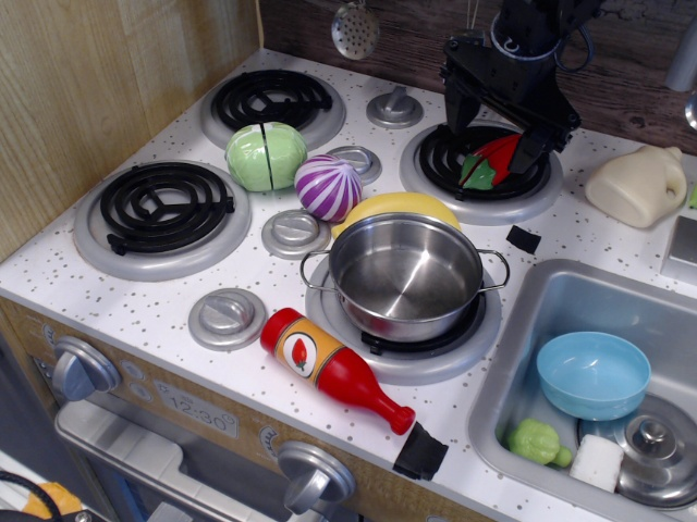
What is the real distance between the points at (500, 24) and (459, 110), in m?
0.086
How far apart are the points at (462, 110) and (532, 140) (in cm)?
6.1
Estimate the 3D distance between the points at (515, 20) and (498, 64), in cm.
3.8
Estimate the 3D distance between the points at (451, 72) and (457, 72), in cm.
0.7
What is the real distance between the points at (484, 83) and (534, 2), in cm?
8.1
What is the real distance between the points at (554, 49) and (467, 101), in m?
0.095
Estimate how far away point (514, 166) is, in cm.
46.6
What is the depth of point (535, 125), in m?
0.432
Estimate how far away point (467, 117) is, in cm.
48.9
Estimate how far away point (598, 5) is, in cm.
36.7
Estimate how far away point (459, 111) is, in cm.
46.3
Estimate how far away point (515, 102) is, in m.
0.418
